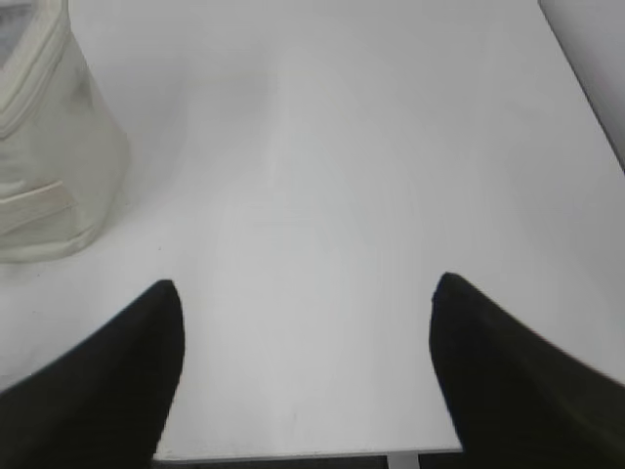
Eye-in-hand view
Is the camera closer to the bag near (x=48, y=166) than to the surface at (x=13, y=414)? (yes/no)
No
Which one's nearer, the surface at (x=523, y=137) or the surface at (x=270, y=362)? Use a full sentence.
Of the surface at (x=270, y=362) and the surface at (x=523, y=137), the one nearer the lens is the surface at (x=270, y=362).
What is the direct line distance between the surface at (x=180, y=144) and the bag near (x=48, y=166), in millimeters? Use a full sentence.
The direct distance between the surface at (x=180, y=144) and the bag near (x=48, y=166) works out to 142 mm.
camera to the surface at (x=180, y=144) distance pls
Measure in millimeters. Use a full sentence.
From the lens, the surface at (x=180, y=144) is about 436 mm away.
How far away from the viewer does the surface at (x=252, y=117) sit, in millimeters? Use a full sentence.
Along the camera's viewing axis, the surface at (x=252, y=117) is 453 mm out.
